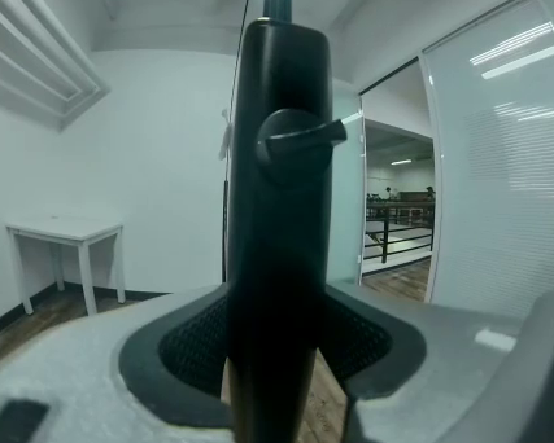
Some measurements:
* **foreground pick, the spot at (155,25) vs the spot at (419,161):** the spot at (155,25)
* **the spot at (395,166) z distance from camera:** 3.45 metres
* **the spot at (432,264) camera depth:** 1.36 metres
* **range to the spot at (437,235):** 1.31 metres
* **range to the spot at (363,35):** 1.68 metres
